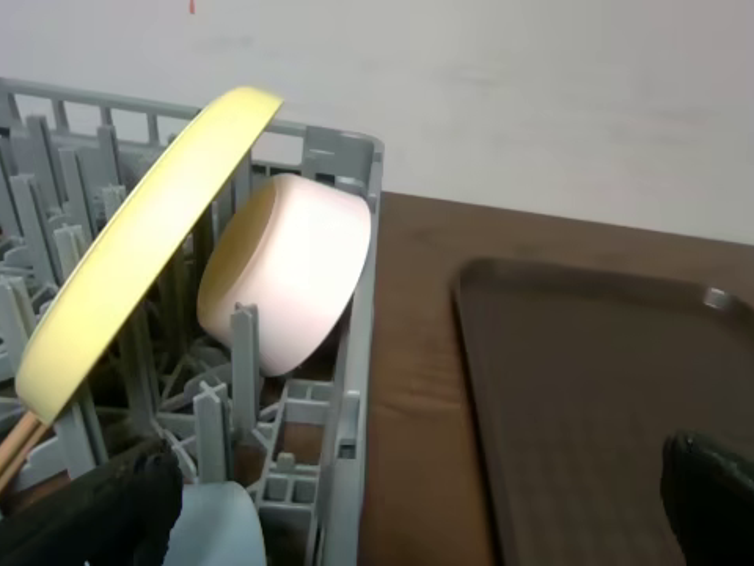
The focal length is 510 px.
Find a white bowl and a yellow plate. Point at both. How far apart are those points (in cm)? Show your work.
White bowl: pixel (286, 261), depth ≈ 25.9 cm
Yellow plate: pixel (146, 230), depth ≈ 17.5 cm
Offset across the image ≈ 2.8 cm
Depth offset = 25.9 - 17.5 = 8.4 cm
Straight-line distance = sqrt(offset across the image^2 + depth offset^2) = sqrt(2.8^2 + 8.4^2) = 8.9 cm
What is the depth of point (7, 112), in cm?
44.2
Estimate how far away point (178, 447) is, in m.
0.254
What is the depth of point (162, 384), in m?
0.300
